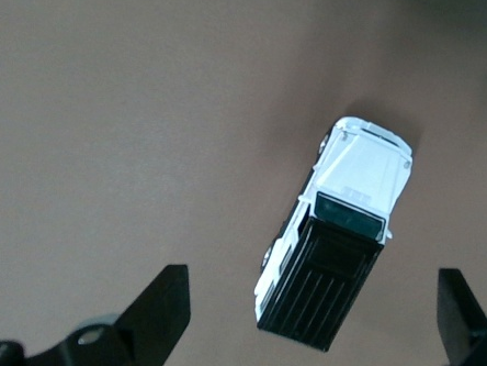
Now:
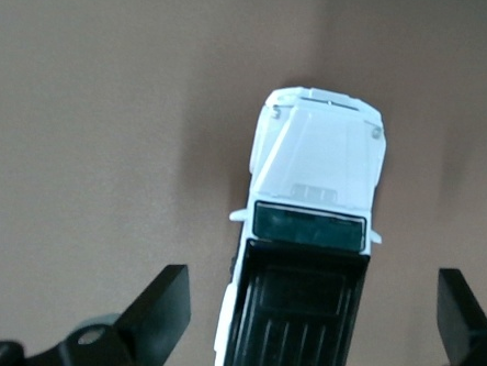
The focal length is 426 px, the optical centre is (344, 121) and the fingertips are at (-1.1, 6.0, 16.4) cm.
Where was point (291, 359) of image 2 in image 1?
[317, 298]
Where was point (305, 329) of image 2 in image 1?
[331, 281]
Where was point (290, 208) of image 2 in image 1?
[338, 201]
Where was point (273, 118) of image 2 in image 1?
[341, 139]
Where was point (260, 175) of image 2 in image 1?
[324, 174]
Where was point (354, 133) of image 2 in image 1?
[392, 162]
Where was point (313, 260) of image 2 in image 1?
[347, 239]
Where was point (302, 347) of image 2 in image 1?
[326, 292]
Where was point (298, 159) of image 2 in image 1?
[352, 171]
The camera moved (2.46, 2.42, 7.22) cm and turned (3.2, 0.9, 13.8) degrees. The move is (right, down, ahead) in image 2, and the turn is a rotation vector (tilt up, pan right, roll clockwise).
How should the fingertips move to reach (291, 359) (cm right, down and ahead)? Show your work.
Match in image 1: (317, 298)
Lens distortion: small
Without the rotation = (317, 298) rotated by (-3.2, -0.9, -13.8) degrees = (357, 329)
Disparity in x = 357 - 291 = 66 px
Pixels from centre = 357 - 344 = 13 px
Depth = (focal length × move right - pixels from centre × move ahead) / disparity = (426 × 2.46 - 13 × 7.22) / 66 = (1047.96 - 93.86) / 66 = 954.1 / 66 = 14.5 cm
Right of the camera = (x - centre x) × depth / focal length = (291 - 344) × 14.5 / 426 = -1.8 cm
Down from the camera = (y - centre y) × depth / focal length = (359 - 121) × 14.5 / 426 = 8.1 cm
Offset = (right, down, depth) - fingertips = (-1.8, 8.1, 14.5) - (-1.1, 6.0, 16.4) = (-0.7, 2.1, -1.9) cm
Would the fingertips close on that exact spot? no
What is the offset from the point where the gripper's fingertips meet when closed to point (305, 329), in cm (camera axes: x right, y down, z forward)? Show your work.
Match in image 1: (331, 281)
Lens distortion: small
Without the rotation = (331, 281) rotated by (-3.2, -0.9, -13.8) degrees = (366, 308)
Disparity in x = 366 - 305 = 61 px
Pixels from centre = 366 - 344 = 22 px
Depth = (focal length × move right - pixels from centre × move ahead) / disparity = (426 × 2.46 - 22 × 7.22) / 61 = (1047.96 - 158.84) / 61 = 889.12 / 61 = 14.6 cm
Right of the camera = (x - centre x) × depth / focal length = (305 - 344) × 14.6 / 426 = -1.3 cm
Down from the camera = (y - centre y) × depth / focal length = (329 - 121) × 14.6 / 426 = 7.1 cm
Offset = (right, down, depth) - fingertips = (-1.3, 7.1, 14.6) - (-1.1, 6.0, 16.4) = (-0.2, 1.1, -1.8) cm
Would the fingertips close on that exact spot? yes
